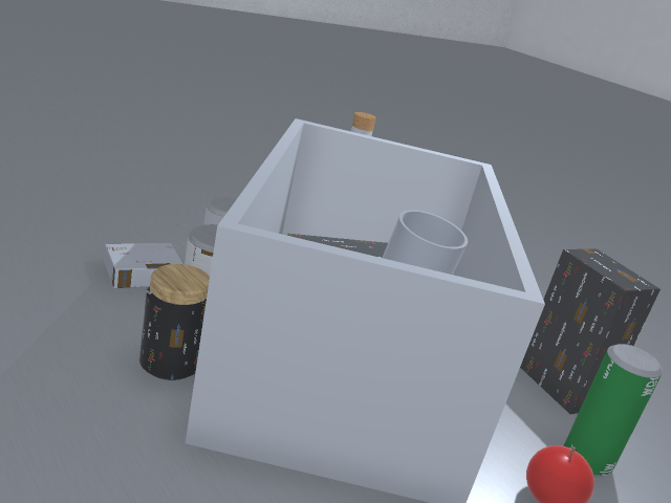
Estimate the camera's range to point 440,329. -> 53.0 cm
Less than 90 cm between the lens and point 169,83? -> no
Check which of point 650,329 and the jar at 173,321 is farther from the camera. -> point 650,329
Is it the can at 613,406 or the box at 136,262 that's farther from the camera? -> the box
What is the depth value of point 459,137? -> 194.0 cm
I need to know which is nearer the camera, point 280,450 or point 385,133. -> point 280,450
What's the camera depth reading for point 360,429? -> 57.8 cm
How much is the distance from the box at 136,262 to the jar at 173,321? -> 21.4 cm
